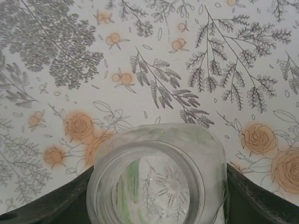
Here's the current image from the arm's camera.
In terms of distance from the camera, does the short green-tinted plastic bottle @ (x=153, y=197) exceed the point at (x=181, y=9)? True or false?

False

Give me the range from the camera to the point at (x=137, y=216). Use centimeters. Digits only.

12.8

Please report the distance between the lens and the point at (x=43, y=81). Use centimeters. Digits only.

30.4

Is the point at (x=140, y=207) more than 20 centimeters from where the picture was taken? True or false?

False

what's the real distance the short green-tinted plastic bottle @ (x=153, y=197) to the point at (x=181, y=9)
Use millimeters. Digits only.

215

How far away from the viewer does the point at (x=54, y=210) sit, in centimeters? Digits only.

8.0

